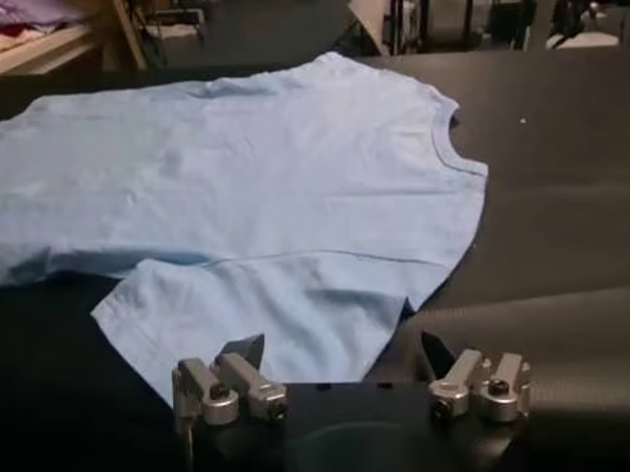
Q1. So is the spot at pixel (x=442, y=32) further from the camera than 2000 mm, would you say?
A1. Yes.

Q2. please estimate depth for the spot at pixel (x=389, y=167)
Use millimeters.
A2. 391 mm from the camera.

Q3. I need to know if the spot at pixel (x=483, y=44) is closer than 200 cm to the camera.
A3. No.

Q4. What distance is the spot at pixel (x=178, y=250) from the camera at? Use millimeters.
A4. The spot at pixel (x=178, y=250) sits about 313 mm away.

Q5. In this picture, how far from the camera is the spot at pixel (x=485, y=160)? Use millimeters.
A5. Maybe 389 mm.

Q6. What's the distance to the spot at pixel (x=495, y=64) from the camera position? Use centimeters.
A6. It's roughly 58.8 cm from the lens.

